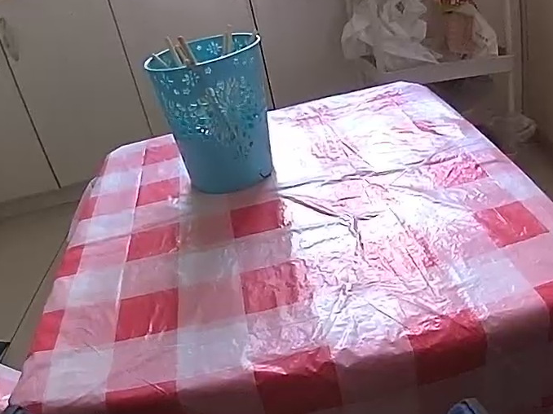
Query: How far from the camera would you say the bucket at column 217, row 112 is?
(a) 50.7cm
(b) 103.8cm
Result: a
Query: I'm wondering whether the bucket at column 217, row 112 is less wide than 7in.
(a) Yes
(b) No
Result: a
